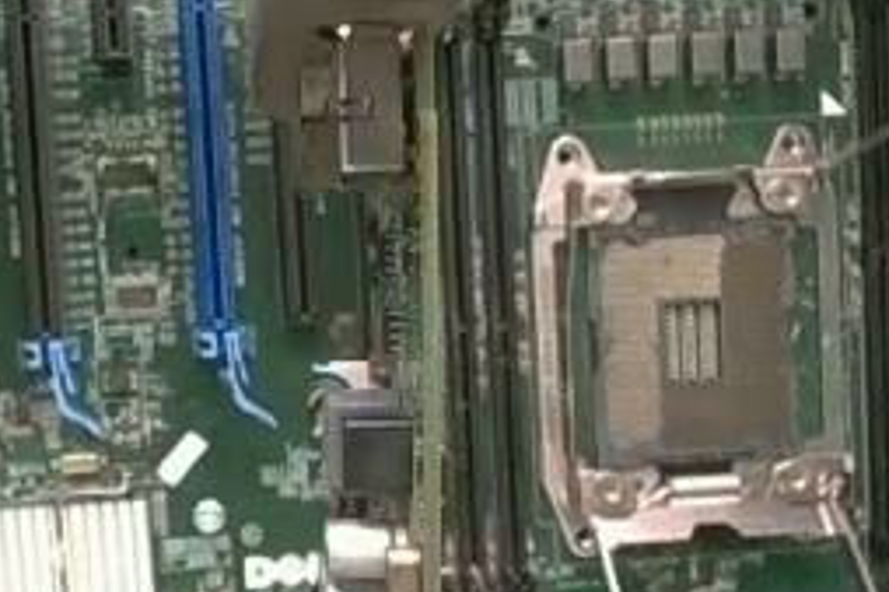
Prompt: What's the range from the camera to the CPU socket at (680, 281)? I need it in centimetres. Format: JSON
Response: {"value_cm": 33.7}

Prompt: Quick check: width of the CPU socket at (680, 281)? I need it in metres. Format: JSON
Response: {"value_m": 0.076}

